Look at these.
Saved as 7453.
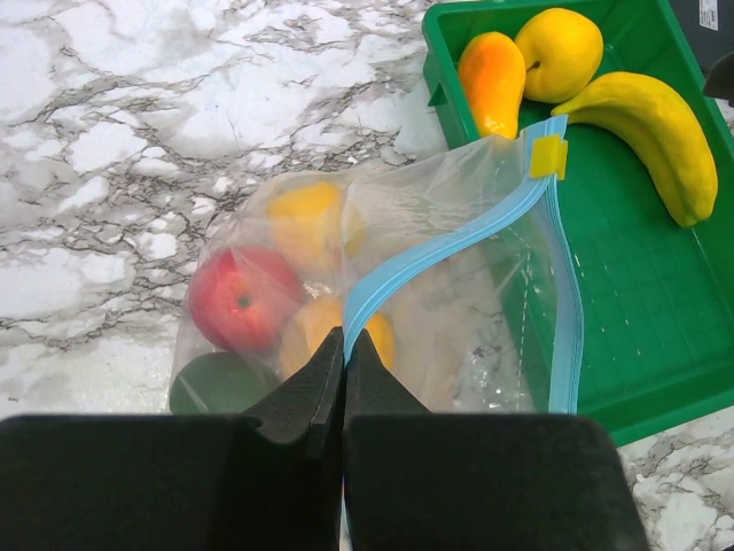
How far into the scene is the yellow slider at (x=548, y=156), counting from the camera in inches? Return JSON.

{"answer_in": 6.1}

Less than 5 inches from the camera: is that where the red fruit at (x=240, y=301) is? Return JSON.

{"answer": false}

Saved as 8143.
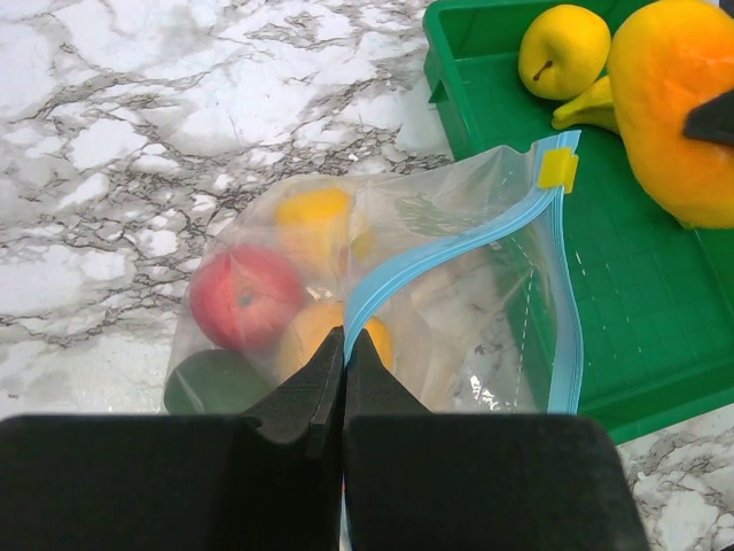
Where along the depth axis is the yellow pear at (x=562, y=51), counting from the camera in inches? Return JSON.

{"answer_in": 14.8}

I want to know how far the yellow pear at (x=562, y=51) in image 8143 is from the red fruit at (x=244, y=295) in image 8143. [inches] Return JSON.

{"answer_in": 13.0}

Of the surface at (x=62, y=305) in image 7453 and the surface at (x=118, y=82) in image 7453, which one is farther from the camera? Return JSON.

{"answer": "surface at (x=118, y=82) in image 7453"}

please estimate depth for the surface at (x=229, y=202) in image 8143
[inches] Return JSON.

{"answer_in": 14.4}

